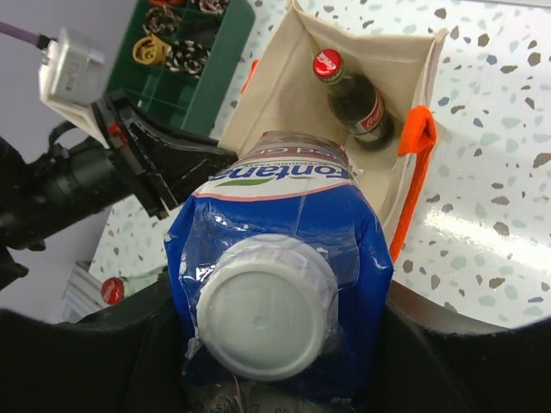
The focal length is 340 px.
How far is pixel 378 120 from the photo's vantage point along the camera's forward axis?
0.41 m

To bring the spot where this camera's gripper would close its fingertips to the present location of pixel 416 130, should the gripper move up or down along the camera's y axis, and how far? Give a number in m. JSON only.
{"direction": "up", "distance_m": 0.080}

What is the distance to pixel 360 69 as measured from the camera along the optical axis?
336mm

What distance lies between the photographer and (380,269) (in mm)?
81

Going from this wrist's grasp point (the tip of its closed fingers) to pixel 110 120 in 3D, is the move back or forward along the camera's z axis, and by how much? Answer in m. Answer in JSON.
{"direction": "forward", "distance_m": 0.107}

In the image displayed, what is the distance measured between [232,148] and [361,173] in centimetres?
24.7

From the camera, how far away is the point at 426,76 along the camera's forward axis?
0.880 feet

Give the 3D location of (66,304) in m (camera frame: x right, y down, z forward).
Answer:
(-0.502, 0.215, 0.780)

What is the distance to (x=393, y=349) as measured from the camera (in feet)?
0.25

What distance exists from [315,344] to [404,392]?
0.02m

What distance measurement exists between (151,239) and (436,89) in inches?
23.00

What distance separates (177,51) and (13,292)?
0.60 meters

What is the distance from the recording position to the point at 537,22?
455mm

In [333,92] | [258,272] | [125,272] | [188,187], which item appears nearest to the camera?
[258,272]

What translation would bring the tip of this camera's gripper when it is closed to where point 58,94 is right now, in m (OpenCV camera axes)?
(-0.145, -0.095, 0.070)

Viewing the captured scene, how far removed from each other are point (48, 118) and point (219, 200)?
70.4cm

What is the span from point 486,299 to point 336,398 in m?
0.45

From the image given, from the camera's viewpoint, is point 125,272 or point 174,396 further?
point 125,272

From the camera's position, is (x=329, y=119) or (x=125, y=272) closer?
(x=329, y=119)

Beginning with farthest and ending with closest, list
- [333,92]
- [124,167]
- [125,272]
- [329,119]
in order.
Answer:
[125,272]
[329,119]
[333,92]
[124,167]

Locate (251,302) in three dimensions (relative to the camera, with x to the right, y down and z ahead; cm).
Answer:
(-0.6, 1.9, 7.2)

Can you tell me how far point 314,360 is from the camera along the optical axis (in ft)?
0.24

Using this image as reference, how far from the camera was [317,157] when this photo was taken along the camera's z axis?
4.99 inches

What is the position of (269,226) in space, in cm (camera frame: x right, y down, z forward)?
(-0.3, 0.4, 8.4)

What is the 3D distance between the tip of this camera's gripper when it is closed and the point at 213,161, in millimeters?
200

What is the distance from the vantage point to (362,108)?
376 millimetres
